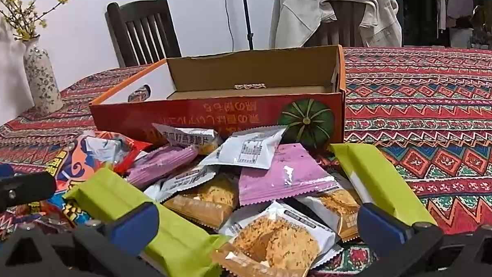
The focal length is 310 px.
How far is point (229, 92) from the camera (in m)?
0.533
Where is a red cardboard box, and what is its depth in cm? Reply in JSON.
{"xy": [211, 87], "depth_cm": 55.9}
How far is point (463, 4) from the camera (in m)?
2.579
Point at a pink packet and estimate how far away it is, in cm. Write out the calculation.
Pixel: (293, 173)
Edges: (239, 179), (318, 165)
Apparent size = √((318 - 239)² + (179 - 165)²) = 80 px
Actual size ≈ 6.5 cm
Distance = focal length · actual size / apparent size = 310 · 6.5 / 80 = 25.2 cm
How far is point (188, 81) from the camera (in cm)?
56.3
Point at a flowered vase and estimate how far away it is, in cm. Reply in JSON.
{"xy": [45, 93], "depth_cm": 58.5}
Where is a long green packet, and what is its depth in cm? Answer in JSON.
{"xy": [181, 246], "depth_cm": 18.7}
